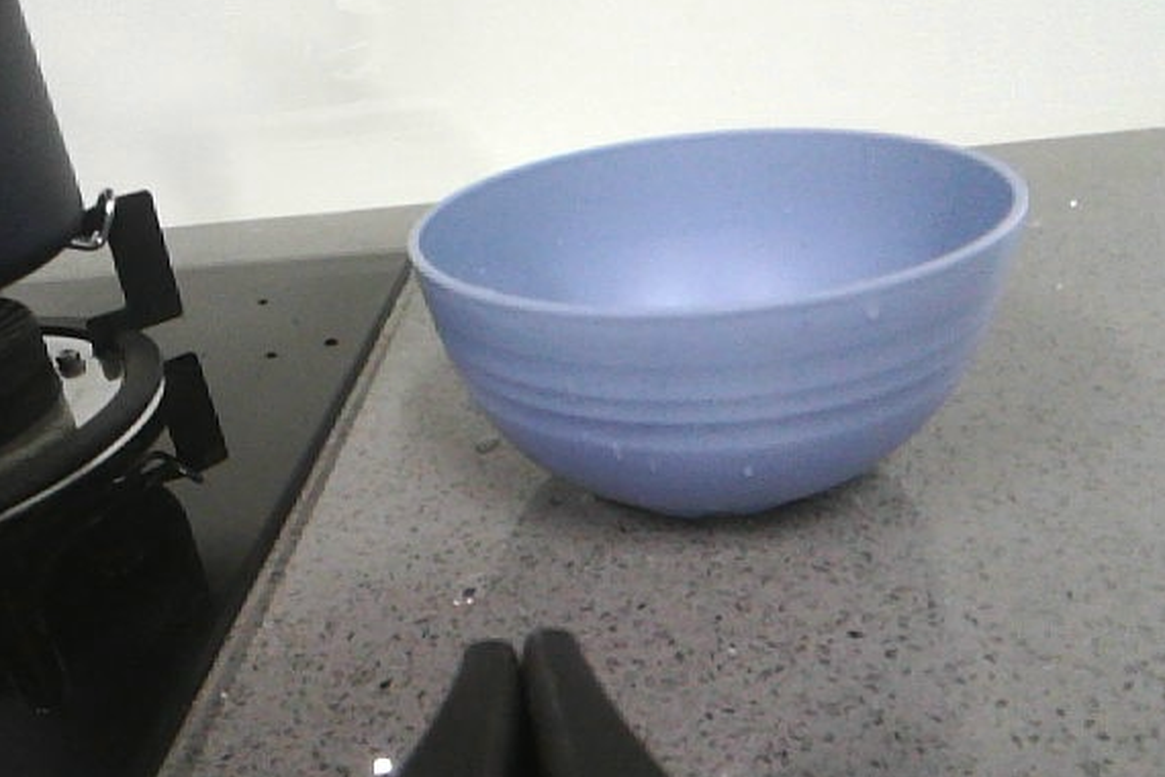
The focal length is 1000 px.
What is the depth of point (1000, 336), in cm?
33.4
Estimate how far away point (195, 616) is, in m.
0.24
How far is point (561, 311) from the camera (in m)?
0.20
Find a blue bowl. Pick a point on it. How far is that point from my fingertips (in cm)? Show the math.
Where the fingertips would meet: pixel (533, 708), depth ≈ 11.7 cm
Blue bowl: pixel (724, 313), depth ≈ 18.9 cm
Ahead = object depth - fingertip depth = 18.9 - 11.7 = 7.2 cm
Right of the fingertips ≈ 3.7 cm
Down from the fingertips ≈ -5.5 cm
Distance = √(ahead² + right² + down²) = √(7.2² + 3.7² + (-5.5)²) = 9.8 cm
